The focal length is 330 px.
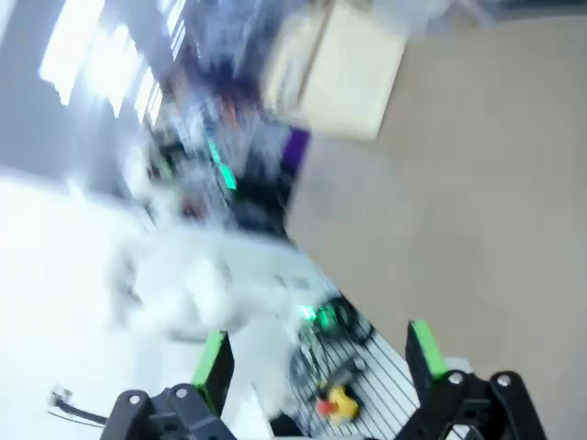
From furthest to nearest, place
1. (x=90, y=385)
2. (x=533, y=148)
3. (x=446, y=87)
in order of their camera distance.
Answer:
(x=90, y=385) → (x=446, y=87) → (x=533, y=148)

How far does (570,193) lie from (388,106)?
47.4cm

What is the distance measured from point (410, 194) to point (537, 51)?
1.122 ft

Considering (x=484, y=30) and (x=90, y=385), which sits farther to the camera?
(x=90, y=385)

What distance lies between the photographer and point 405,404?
61.1 cm

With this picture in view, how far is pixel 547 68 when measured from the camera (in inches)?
12.43

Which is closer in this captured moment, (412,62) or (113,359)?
(412,62)

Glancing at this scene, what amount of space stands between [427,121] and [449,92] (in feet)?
0.24

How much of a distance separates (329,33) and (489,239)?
45.3 centimetres

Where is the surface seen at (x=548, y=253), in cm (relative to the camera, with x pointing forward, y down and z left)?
(30.8, 2.7, -31.2)

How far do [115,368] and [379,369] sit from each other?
1117 millimetres

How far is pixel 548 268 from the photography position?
30.7cm

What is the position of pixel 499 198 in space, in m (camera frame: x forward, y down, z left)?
(0.395, -0.044, -0.295)

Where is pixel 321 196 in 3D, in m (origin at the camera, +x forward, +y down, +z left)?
(0.929, -0.095, -0.100)

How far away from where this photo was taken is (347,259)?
0.74 m

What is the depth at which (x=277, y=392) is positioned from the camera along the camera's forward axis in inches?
48.64

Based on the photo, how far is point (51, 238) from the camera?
4.219 feet

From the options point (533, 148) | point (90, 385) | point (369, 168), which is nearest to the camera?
point (533, 148)

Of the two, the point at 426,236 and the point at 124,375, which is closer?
the point at 426,236

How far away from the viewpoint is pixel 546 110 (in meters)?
0.32

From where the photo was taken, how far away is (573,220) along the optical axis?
0.28 metres

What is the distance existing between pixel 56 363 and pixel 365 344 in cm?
126.6

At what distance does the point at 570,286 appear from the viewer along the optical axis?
0.890ft
